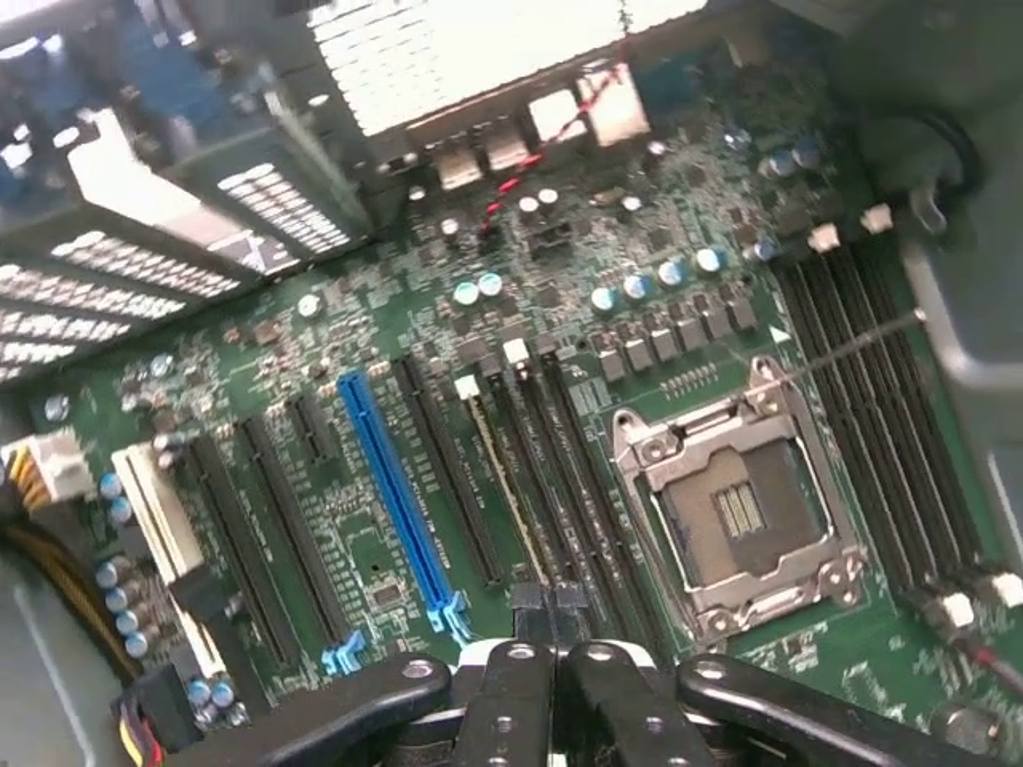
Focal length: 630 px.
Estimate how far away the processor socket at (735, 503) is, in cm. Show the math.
Actual size: about 8.4 cm
Edges: (700, 409), (778, 615)
Size in pixels = sqrt((778 - 700)^2 + (615 - 409)^2) = 220 px
Distance from the camera = focal length * actual size / size in pixels = 630 * 8.4 / 220 = 24.1 cm
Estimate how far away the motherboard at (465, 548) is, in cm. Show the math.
Actual size: about 31.5 cm
Edges: (155, 664), (939, 374)
Size in pixels = sqrt((939 - 155)^2 + (664 - 374)^2) = 836 px
Distance from the camera = focal length * actual size / size in pixels = 630 * 31.5 / 836 = 23.7 cm
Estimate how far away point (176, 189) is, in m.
0.135
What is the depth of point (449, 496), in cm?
22.5
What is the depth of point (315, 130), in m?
0.166
